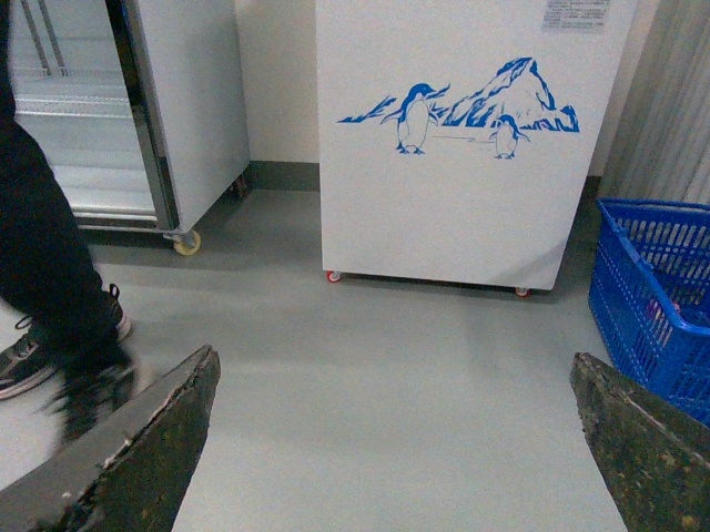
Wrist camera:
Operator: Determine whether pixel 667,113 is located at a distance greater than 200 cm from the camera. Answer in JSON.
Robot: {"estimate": false}
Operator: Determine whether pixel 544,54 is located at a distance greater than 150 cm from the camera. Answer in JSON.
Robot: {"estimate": false}
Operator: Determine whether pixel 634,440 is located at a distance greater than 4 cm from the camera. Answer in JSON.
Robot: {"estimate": true}
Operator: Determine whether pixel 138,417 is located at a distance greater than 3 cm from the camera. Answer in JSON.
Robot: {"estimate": true}
